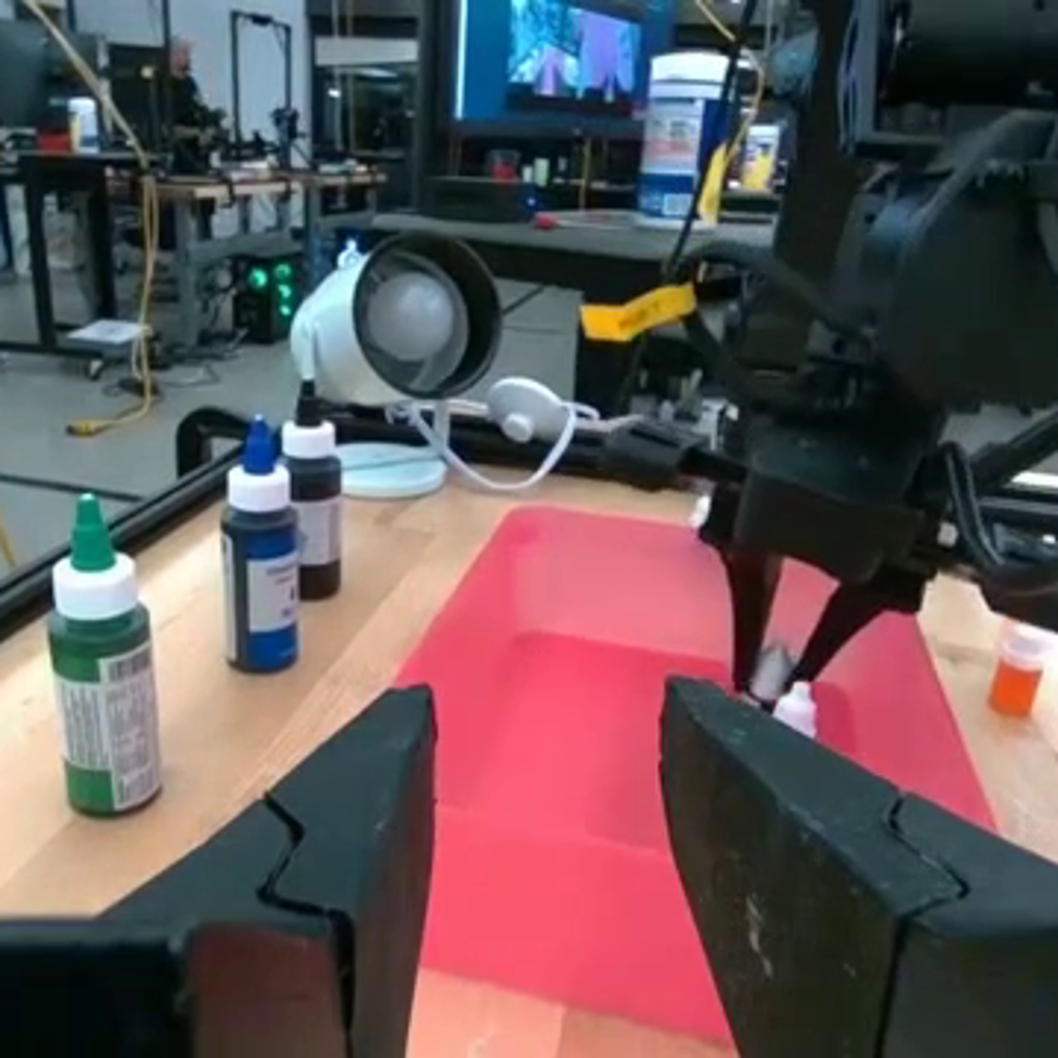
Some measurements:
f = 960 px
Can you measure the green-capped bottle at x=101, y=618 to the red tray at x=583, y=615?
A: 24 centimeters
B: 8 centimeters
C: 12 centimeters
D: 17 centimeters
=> A
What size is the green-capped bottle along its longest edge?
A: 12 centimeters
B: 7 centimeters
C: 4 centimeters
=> A
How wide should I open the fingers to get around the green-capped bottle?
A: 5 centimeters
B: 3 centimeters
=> B
